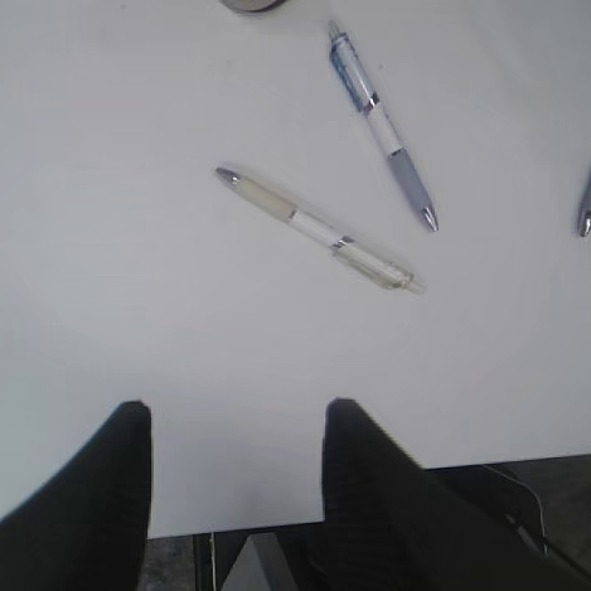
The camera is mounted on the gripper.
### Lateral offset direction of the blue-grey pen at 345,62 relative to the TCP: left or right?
Right.

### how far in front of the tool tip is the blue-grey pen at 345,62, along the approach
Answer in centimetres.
Around 31.3 centimetres.

